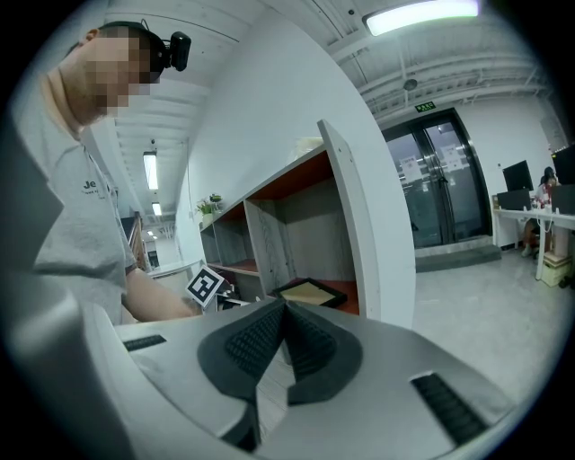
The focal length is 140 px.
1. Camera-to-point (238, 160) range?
approximately 59.5 centimeters
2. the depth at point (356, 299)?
approximately 22.3 centimeters
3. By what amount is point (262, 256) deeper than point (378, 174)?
approximately 10.9 centimeters
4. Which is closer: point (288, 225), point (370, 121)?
point (370, 121)
